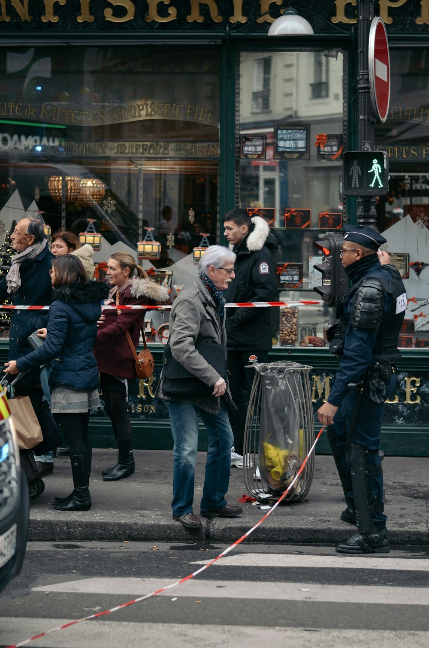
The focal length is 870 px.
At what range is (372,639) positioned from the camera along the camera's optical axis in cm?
414

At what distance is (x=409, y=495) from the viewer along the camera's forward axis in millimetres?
7203

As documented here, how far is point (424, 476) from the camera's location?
7.92 m

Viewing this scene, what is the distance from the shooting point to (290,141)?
30.8 ft

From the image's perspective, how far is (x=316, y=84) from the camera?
9.32 m

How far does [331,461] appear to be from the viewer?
28.2 feet

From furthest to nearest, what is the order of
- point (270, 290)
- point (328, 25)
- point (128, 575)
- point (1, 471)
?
1. point (328, 25)
2. point (270, 290)
3. point (128, 575)
4. point (1, 471)

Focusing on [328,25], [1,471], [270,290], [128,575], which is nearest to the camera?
[1,471]

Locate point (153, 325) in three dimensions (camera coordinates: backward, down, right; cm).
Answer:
(-945, 2, -66)

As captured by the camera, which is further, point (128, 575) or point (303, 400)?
point (303, 400)

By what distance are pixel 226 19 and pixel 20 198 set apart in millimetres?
2988

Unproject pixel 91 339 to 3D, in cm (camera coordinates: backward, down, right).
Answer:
(-659, 12, -93)

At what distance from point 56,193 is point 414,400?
4481 mm

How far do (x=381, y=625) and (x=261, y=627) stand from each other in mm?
598

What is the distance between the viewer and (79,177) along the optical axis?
9688 millimetres

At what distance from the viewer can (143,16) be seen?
936cm

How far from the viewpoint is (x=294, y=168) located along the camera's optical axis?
30.8 feet

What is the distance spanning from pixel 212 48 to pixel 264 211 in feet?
6.10

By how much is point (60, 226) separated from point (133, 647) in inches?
252

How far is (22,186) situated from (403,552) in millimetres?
5977

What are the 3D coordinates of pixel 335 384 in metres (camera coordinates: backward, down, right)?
(-5.70, 0.40, 0.79)

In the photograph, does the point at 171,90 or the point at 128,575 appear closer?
the point at 128,575

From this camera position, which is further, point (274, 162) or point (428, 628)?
point (274, 162)
